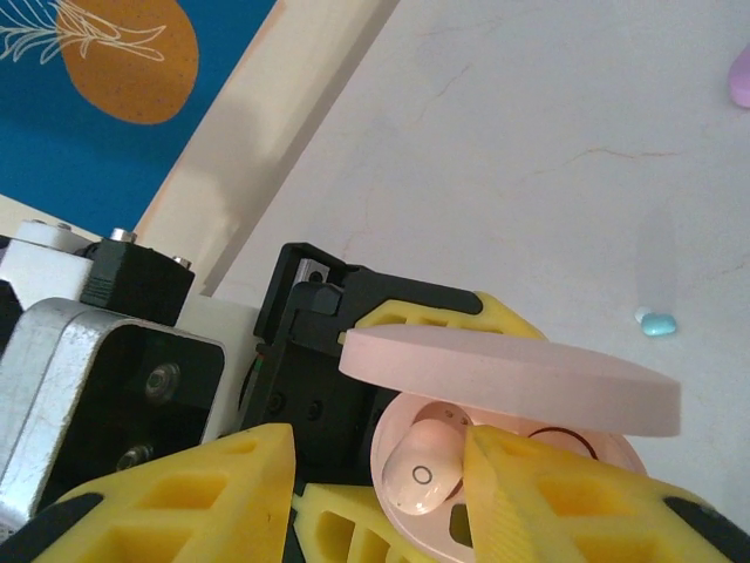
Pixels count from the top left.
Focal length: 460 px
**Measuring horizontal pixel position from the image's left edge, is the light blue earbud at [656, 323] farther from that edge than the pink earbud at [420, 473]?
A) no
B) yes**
B

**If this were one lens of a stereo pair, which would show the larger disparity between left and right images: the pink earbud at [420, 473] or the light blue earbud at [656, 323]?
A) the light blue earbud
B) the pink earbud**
B

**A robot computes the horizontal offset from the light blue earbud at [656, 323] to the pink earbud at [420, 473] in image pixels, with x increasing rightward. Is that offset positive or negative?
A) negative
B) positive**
A

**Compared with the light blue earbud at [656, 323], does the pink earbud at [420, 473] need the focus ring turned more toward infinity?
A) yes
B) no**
B

